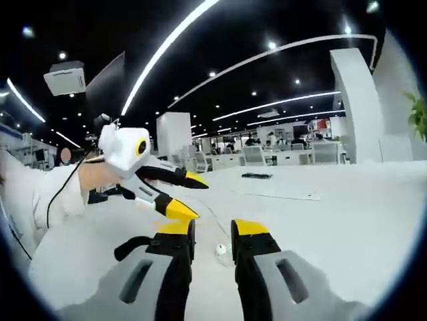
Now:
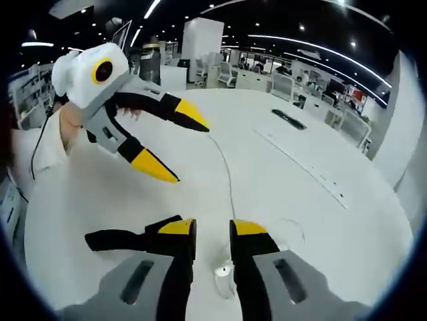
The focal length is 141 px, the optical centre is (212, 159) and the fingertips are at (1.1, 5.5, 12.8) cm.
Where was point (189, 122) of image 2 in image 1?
[195, 184]
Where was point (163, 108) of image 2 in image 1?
[176, 176]
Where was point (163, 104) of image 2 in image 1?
[177, 173]
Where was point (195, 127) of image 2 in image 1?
[199, 186]
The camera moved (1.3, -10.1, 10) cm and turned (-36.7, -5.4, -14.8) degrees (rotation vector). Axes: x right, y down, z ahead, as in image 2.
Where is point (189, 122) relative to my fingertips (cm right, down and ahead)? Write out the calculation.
In image 1: (195, 184)
Lens distortion: too large to triangulate
Depth by eye: about 15.7 cm
Right of the camera = (x - centre x) * depth / focal length = (189 - 212) * 15.7 / 141 = -2.6 cm
Down from the camera = (y - centre y) * depth / focal length = (122 - 159) * 15.7 / 141 = -4.1 cm
Offset = (right, down, depth) - fingertips = (-2.6, -4.1, 15.7) - (1.1, 5.5, 12.8) = (-3.7, -9.6, 2.9) cm
Between the fingers? no
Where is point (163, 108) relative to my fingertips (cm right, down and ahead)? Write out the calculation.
In image 1: (176, 176)
Lens distortion: too large to triangulate
Depth by eye: about 14.6 cm
Right of the camera: about -5.6 cm
Down from the camera: about -5.8 cm
Offset = (right, down, depth) - fingertips = (-5.6, -5.8, 14.6) - (1.1, 5.5, 12.8) = (-6.7, -11.3, 1.8) cm
Between the fingers? no
